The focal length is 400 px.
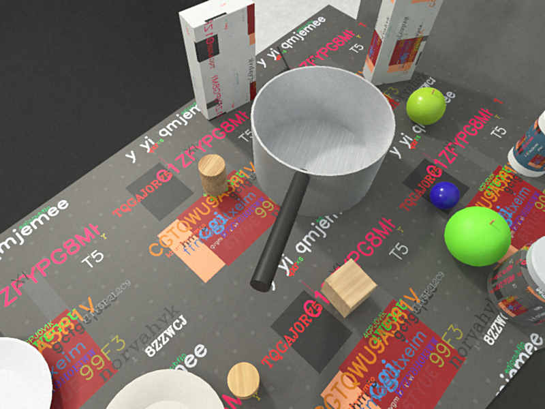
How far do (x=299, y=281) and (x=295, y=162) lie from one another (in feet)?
0.653

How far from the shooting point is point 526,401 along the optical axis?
315mm

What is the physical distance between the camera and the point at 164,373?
1.582 ft

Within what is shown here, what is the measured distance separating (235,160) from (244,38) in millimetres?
186

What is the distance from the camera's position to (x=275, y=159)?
1.714 ft

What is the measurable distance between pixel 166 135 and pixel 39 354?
0.371 m

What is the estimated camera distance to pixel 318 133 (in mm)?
687

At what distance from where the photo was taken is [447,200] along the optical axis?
59.1 cm

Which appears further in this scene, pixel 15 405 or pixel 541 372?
pixel 15 405

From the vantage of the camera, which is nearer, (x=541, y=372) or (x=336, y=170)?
(x=541, y=372)

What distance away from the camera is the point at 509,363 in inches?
20.14

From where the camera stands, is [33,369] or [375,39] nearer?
[33,369]

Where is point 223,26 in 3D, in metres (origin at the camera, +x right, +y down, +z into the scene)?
(-0.068, -0.250, 0.566)

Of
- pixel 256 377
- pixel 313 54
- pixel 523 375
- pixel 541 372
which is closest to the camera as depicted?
pixel 541 372

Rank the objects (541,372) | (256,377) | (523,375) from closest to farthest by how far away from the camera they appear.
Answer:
1. (541,372)
2. (523,375)
3. (256,377)

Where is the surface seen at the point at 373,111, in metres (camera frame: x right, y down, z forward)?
(0.154, -0.142, 0.614)

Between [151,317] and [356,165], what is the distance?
38.5 cm

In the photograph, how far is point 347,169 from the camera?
65.1 centimetres

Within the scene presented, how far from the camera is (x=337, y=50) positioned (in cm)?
79.9

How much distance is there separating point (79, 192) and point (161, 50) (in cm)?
51.2

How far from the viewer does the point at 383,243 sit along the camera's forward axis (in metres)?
0.591

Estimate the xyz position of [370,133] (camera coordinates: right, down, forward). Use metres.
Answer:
(0.156, -0.114, 0.645)

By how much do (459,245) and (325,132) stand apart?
282mm
